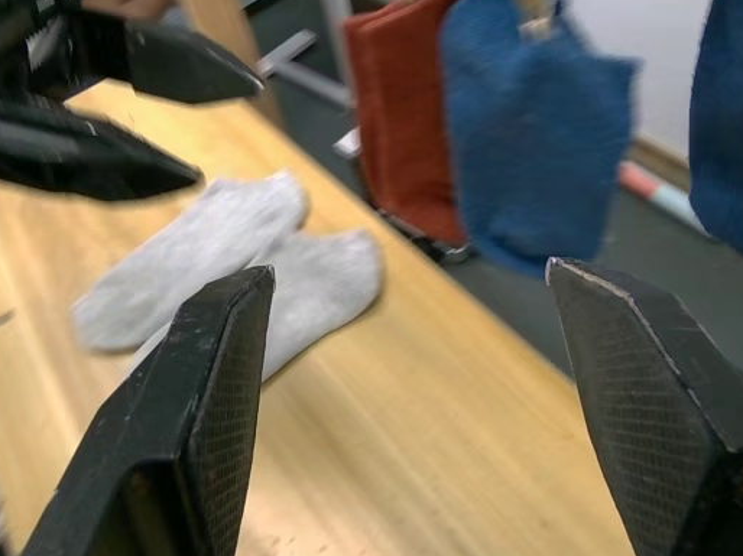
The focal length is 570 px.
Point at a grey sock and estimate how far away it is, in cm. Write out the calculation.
Location: (236, 220)
Opposite edges: (78, 337), (293, 177)
Apparent span = sqrt((293 - 78)**2 + (337 - 177)**2) = 268 px
Physical span ~ 19.1 cm
Depth = focal length * physical span / apparent span = 570 * 19.1 / 268 = 40.6 cm
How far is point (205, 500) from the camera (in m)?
0.064
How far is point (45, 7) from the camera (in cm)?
19.4
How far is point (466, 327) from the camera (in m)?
0.367
